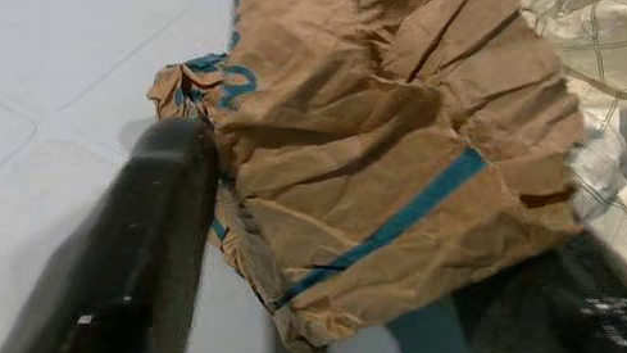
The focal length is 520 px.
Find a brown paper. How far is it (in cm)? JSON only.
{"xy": [396, 120], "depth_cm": 7.6}
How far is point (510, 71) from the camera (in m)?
0.08
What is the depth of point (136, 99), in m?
0.21
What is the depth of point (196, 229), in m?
0.08
